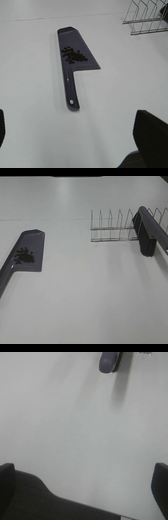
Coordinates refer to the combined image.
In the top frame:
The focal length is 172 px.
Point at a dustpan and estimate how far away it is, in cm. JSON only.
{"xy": [71, 91], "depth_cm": 44.2}
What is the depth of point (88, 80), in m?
0.478
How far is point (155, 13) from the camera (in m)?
0.742
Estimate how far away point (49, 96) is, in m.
0.435
